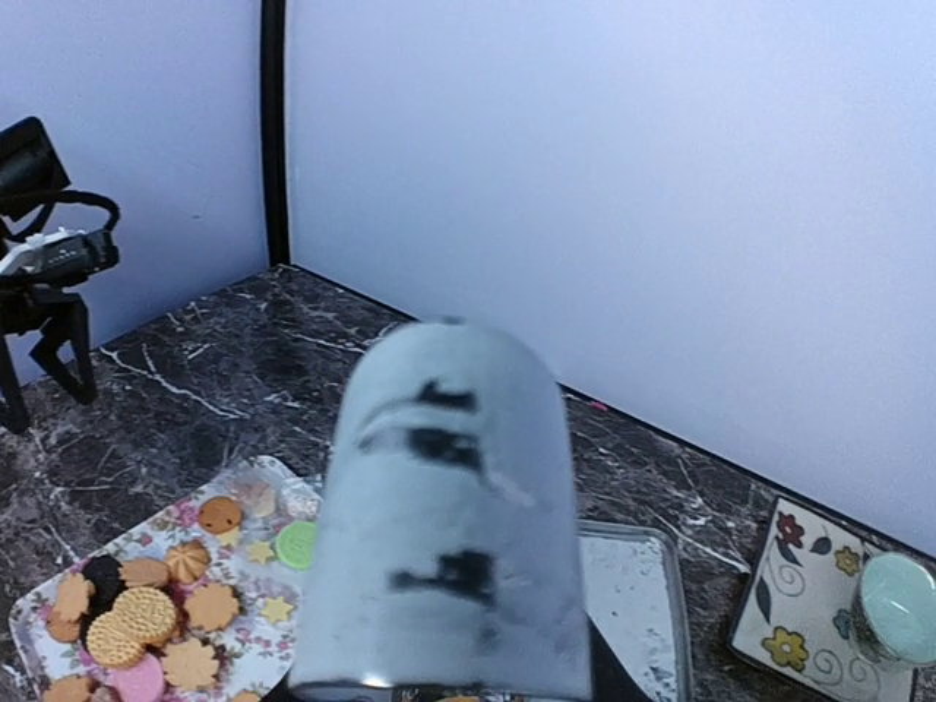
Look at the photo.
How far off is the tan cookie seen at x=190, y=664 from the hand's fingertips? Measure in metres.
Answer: Estimated at 0.30 m.
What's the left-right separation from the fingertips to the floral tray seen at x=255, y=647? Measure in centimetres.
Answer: That's 15 cm to the left.
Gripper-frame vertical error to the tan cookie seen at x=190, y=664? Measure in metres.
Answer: Move 0.22 m down.
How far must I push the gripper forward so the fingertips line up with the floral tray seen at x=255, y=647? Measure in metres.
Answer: 0.12 m.
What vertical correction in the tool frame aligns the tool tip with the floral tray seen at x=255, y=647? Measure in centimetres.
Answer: The gripper should go 24 cm down.
